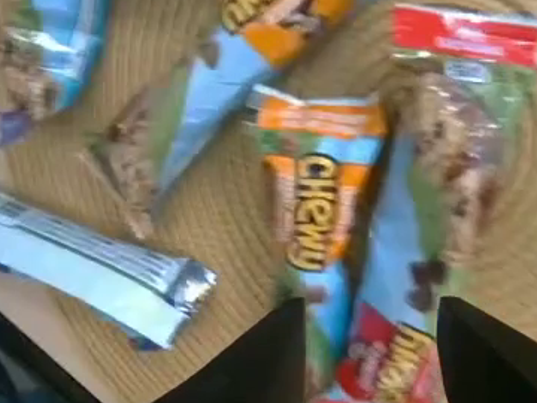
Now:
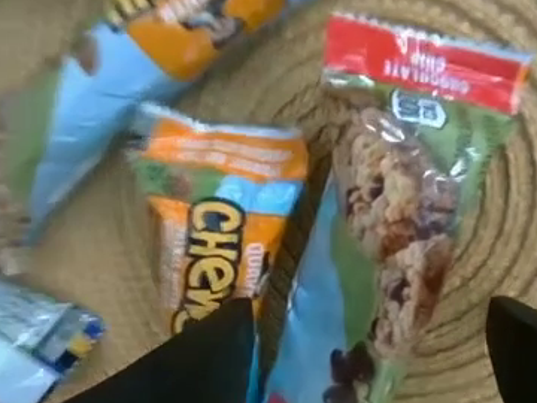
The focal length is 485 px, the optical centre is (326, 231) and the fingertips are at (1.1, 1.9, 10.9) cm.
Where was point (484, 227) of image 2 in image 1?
[522, 159]
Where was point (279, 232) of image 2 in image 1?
[366, 176]
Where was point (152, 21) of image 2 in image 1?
[259, 24]
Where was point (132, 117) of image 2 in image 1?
[245, 98]
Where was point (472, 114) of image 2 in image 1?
[507, 71]
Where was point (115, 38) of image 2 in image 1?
[232, 39]
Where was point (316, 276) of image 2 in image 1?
[394, 209]
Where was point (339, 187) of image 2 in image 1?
[409, 136]
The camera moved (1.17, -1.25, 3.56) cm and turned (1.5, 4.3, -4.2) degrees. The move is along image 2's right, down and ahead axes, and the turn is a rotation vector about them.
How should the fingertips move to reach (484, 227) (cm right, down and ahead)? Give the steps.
Match in image 1: (522, 159)
Lens distortion: small
With the camera's turn undone = (522, 159) rotated by (-1.5, -4.3, 4.2) degrees = (484, 186)
Shift in y = 186 − 227 = -41 px
Pixels from centre = 186 − 231 = -45 px
Depth = (focal length × move down − pixels from centre × move ahead) / shift = (485 × (-1.25) − (-45) × 3.56) / (-41) = (-606.25 − (-160.2)) / (-41) = -446.05 / (-41) = 10.9 cm
Right of the camera = (x − centre x) × depth / focal length = (484 − 326) × 10.9 / 485 = 3.6 cm
Down from the camera = (y − centre y) × depth / focal length = (227 − 231) × 10.9 / 485 = -0.1 cm
Offset = (right, down, depth) − fingertips = (3.6, -0.1, 10.9) − (1.1, 1.9, 10.9) = (2.5, -2.0, 0.0) cm
Is that point where the fingertips would close? no
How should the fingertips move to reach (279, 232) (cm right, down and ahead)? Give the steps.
Match in image 1: (366, 176)
Lens distortion: small
With the camera's turn undone = (366, 176) rotated by (-1.5, -4.3, 4.2) degrees = (333, 191)
Shift in x = 333 − 279 = 54 px
Pixels from centre = 333 − 326 = 7 px
Depth = (focal length × move right − pixels from centre × move ahead) / shift = (485 × 1.17 − 7 × 3.56) / 54 = (567.45 − 24.92) / 54 = 542.53 / 54 = 10.0 cm
Right of the camera = (x − centre x) × depth / focal length = (279 − 326) × 10.0 / 485 = -1.0 cm
Down from the camera = (y − centre y) × depth / focal length = (232 − 231) × 10.0 / 485 = 0.0 cm
Offset = (right, down, depth) − fingertips = (-1.0, 0.0, 10.0) − (1.1, 1.9, 10.9) = (-2.1, -1.9, -0.9) cm
Is that point where the fingertips would close? no
